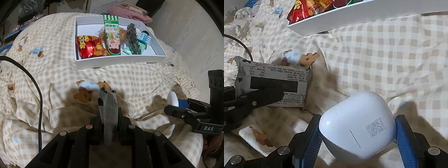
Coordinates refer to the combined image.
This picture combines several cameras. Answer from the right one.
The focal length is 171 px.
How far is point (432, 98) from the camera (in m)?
0.13
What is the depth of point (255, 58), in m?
0.31
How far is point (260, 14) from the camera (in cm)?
47.2
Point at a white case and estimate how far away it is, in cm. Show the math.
Location: (357, 128)
Edge pixels: (325, 146), (390, 110)
Apparent size = √((390 - 325)² + (146 - 110)²) = 74 px
Physical size ≈ 4.7 cm
Distance = focal length × physical size / apparent size = 171 × 4.7 / 74 = 10.9 cm
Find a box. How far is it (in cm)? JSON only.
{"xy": [387, 5], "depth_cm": 16.6}
